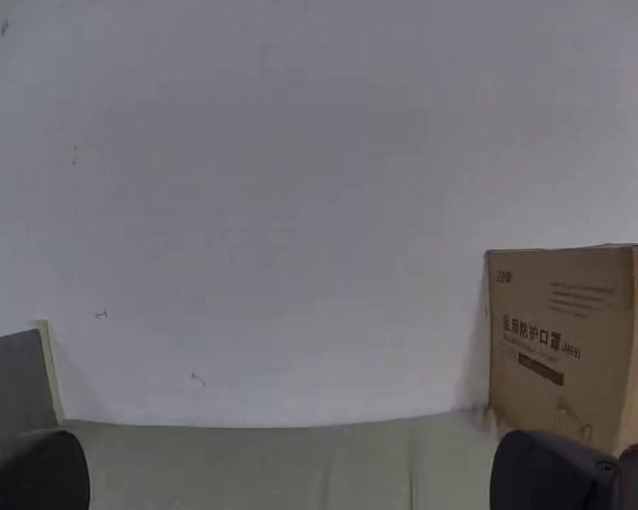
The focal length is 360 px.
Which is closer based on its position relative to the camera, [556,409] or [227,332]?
[556,409]

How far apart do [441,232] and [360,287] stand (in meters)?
0.297

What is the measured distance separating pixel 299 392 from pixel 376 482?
0.403m

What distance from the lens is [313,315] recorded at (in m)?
1.048

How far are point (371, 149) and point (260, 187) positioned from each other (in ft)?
1.167

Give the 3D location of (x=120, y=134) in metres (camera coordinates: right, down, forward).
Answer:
(-0.662, -0.416, 1.052)

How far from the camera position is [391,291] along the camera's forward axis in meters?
1.052

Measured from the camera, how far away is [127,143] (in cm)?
105.2

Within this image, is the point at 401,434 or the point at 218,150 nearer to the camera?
the point at 401,434

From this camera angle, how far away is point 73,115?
1053 mm

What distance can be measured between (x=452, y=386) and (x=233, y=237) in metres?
0.824

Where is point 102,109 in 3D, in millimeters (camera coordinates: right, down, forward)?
(-751, -524, 1054)

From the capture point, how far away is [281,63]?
1058mm

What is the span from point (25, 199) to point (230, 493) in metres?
1.248

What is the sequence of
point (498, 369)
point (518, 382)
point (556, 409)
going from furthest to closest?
point (498, 369) > point (518, 382) > point (556, 409)

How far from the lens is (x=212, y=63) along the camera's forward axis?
41.63 inches

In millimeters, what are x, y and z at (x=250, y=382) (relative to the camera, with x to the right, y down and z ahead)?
(-206, 392, 1041)

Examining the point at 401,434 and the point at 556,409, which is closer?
the point at 556,409

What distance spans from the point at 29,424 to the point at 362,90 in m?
1.530

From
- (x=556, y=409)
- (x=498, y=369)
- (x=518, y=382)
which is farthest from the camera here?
(x=498, y=369)

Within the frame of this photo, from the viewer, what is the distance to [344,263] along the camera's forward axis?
1051mm

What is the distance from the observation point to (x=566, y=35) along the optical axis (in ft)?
3.459

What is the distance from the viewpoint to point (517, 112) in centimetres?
105.6
